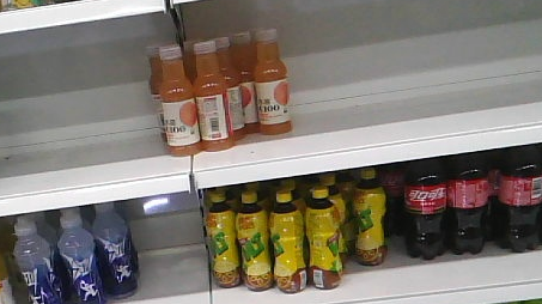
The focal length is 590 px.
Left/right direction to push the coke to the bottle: left.
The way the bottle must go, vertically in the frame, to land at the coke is down.
